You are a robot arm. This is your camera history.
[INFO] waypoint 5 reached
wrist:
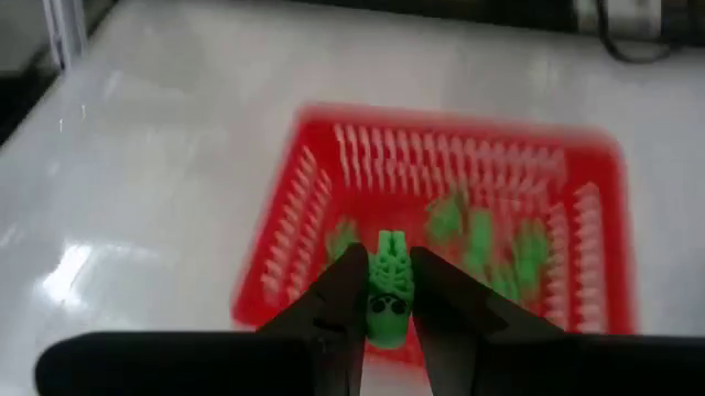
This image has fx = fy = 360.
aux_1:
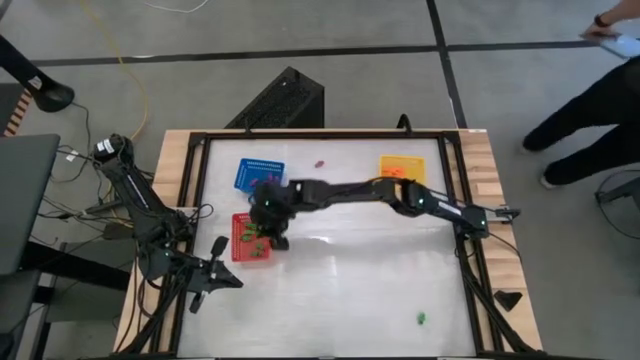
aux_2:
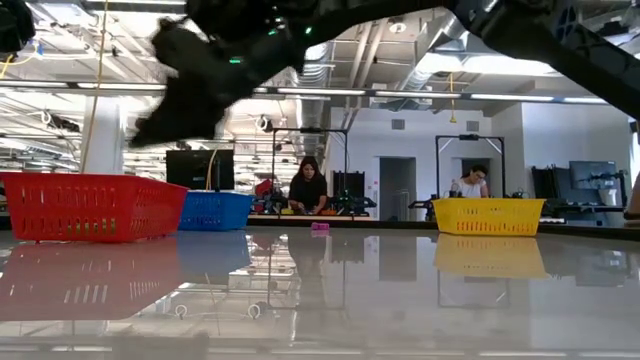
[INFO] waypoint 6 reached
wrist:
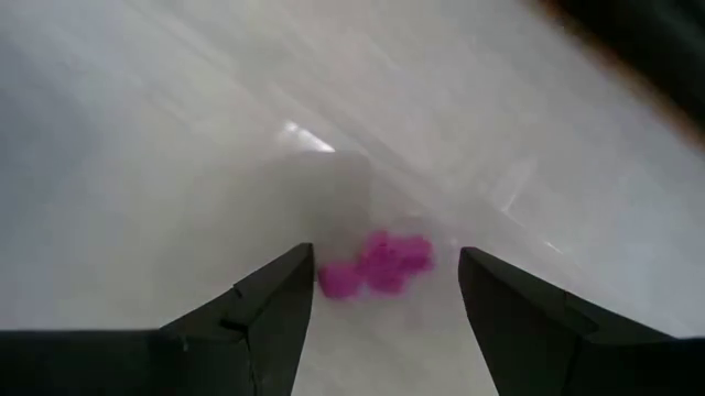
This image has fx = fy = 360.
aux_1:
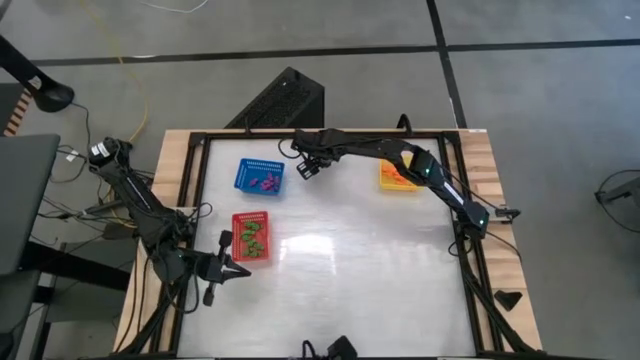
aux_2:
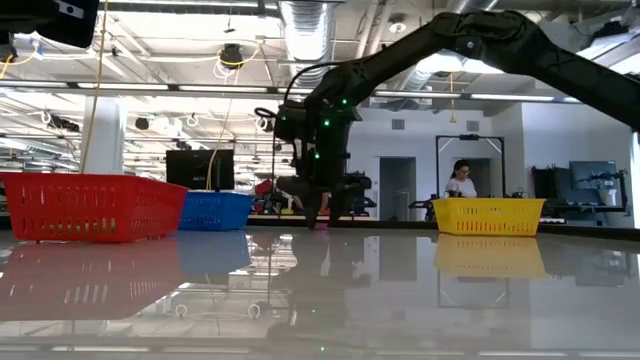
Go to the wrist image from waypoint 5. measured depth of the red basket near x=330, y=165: 24.2 cm.
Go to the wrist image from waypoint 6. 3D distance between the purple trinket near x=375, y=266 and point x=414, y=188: 3.1 cm.
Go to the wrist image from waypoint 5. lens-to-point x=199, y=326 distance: 21.5 cm.
